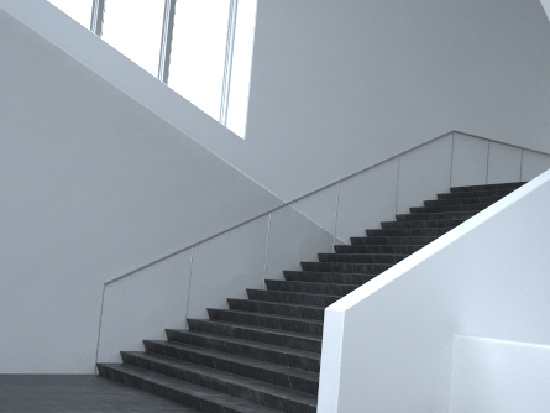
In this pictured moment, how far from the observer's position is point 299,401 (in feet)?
35.6

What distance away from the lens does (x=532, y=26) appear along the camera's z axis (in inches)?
897

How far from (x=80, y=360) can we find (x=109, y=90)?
3830mm

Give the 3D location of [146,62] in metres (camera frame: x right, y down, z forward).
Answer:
(-1.99, -2.24, 17.04)

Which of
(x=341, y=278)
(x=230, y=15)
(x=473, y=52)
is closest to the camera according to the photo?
(x=341, y=278)

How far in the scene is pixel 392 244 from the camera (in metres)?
17.9

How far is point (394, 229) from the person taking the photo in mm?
18510

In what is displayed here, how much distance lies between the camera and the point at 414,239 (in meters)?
17.3

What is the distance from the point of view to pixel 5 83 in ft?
48.6

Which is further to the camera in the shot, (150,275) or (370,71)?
(370,71)

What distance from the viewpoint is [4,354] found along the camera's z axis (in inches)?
584

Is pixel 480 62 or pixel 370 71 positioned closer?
pixel 370 71

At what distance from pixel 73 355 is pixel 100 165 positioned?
106 inches

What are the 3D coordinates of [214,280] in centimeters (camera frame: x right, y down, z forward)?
(-93, 113, 1717)

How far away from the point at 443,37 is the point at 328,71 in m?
3.22

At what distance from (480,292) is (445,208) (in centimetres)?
776

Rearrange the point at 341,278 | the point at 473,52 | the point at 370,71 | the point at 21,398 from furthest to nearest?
the point at 473,52 > the point at 370,71 > the point at 341,278 > the point at 21,398

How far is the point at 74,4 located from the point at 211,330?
5194 mm

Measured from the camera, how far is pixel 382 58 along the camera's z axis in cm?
1971

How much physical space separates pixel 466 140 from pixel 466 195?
6.01 ft

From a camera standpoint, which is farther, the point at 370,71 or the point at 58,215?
the point at 370,71

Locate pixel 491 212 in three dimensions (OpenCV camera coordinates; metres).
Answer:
(2.34, 0.06, 11.80)

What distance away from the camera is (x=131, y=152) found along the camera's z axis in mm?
16143
